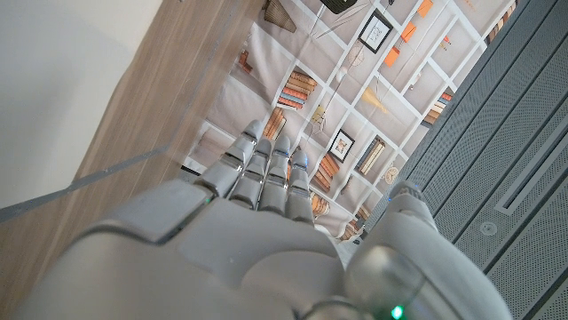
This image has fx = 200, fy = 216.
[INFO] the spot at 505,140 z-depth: 1243mm
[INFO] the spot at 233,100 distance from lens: 767mm
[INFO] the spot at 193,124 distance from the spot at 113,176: 318mm
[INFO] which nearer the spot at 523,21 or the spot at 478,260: the spot at 478,260
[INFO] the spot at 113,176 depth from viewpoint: 331mm
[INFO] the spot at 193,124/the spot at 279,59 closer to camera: the spot at 193,124
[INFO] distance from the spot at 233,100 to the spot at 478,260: 1487mm
